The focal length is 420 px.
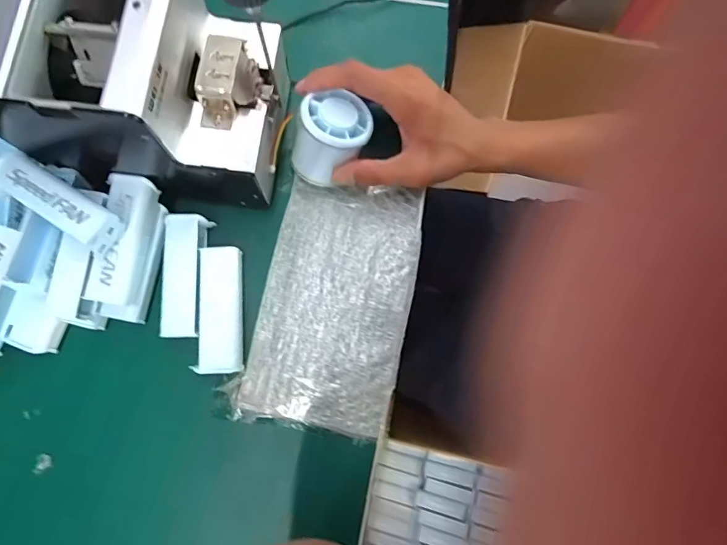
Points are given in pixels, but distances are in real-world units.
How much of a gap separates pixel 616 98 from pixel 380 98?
2.552 ft

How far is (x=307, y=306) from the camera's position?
0.355 metres

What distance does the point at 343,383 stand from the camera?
341mm

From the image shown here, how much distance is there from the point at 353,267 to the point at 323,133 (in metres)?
0.113

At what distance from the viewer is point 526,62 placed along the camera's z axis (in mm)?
873

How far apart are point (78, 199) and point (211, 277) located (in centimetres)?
11.8

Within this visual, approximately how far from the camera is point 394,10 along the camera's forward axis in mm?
419

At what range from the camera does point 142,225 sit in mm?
317

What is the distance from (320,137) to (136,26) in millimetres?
135

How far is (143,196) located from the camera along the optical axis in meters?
0.315

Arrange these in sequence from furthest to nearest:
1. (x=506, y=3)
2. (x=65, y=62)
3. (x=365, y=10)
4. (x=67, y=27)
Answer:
(x=506, y=3) > (x=365, y=10) > (x=65, y=62) > (x=67, y=27)

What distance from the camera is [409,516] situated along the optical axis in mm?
916

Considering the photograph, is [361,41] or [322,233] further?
[361,41]

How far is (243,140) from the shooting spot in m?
0.298

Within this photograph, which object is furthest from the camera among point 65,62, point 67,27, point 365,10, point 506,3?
point 506,3

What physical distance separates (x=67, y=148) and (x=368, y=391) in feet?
0.991

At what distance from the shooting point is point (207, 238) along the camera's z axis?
14.15 inches

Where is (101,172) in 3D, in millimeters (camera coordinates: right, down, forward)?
(-218, -83, 328)

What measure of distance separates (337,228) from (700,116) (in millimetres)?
854

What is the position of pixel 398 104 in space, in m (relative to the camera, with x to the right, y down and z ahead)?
(0.025, -0.124, 0.316)

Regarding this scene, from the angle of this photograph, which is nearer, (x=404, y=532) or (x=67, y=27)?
(x=67, y=27)

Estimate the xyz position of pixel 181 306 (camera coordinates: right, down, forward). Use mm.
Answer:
(-149, 28, 330)

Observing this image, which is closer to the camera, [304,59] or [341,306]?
[341,306]
